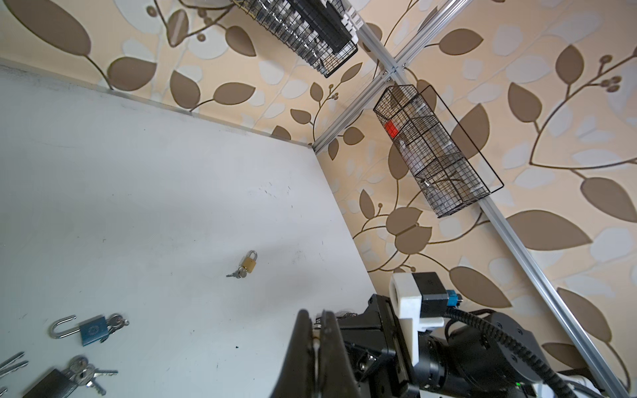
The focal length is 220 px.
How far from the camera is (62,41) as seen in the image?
1.313ft

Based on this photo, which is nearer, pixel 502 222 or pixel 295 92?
pixel 502 222

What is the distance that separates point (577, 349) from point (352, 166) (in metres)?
0.753

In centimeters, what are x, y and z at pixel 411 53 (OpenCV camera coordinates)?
(31.0, -45.1, 73.5)

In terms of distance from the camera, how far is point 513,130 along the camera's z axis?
22.99 inches

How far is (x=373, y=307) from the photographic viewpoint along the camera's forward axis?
282mm

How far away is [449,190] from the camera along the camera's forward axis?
22.67 inches

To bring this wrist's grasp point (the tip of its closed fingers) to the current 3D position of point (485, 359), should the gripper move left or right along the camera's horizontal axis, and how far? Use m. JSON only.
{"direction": "right", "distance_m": 0.167}

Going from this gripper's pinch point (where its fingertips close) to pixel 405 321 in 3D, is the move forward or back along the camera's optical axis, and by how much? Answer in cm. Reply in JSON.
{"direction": "forward", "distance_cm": 13.7}

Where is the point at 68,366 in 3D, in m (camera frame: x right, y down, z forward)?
(-0.301, 0.189, 0.267)

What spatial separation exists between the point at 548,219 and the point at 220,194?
2.618 feet

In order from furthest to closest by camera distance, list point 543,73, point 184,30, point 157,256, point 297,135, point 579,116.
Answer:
point 297,135 → point 543,73 → point 579,116 → point 184,30 → point 157,256

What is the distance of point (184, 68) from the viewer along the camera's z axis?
1.706 feet

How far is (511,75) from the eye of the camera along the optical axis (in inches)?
23.19

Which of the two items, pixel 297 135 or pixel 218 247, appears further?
pixel 297 135

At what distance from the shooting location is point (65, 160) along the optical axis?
0.363 metres

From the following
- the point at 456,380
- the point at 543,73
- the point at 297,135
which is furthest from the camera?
the point at 297,135

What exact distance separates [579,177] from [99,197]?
976mm

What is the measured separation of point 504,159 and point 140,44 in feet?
2.935

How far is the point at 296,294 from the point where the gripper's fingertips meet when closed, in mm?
475

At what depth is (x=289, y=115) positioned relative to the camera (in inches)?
31.06

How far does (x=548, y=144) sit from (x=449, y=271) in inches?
15.55

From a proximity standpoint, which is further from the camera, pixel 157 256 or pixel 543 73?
pixel 543 73

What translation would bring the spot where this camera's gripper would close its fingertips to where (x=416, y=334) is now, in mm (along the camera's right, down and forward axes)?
(98, 74, 125)

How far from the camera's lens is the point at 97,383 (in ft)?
0.900

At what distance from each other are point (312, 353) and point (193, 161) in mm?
556

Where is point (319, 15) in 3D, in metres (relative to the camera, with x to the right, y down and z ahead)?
(0.002, -0.293, 0.379)
